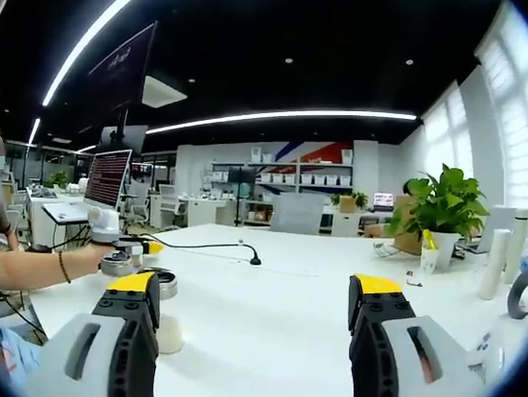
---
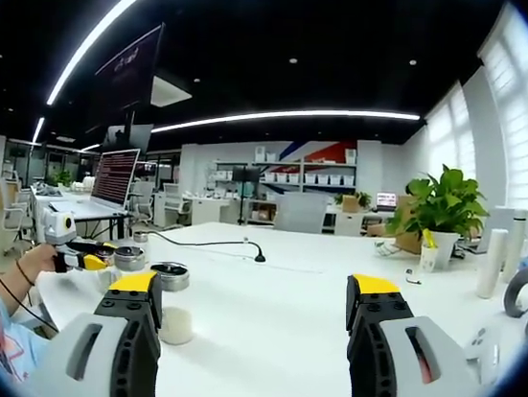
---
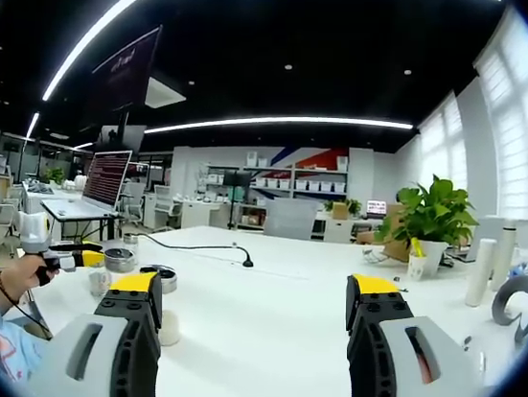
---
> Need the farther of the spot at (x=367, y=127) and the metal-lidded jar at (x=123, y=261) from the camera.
spot at (x=367, y=127)
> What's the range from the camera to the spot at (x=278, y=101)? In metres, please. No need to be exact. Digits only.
3.25
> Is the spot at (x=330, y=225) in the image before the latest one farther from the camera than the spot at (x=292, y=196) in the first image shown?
Yes
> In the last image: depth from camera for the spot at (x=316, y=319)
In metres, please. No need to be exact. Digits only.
0.35
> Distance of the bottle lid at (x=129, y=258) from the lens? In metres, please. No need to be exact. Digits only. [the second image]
0.26
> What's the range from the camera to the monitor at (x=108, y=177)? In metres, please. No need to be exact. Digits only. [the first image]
0.62
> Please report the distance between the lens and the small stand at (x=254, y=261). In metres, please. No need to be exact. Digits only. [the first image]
0.62
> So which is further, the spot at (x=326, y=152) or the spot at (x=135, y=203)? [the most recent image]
spot at (x=326, y=152)
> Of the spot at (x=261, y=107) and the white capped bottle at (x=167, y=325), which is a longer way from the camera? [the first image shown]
spot at (x=261, y=107)
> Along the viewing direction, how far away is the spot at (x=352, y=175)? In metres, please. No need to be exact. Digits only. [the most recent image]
5.00
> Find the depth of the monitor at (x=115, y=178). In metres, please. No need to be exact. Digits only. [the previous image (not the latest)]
0.66
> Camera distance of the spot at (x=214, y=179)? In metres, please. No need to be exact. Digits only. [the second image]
5.68
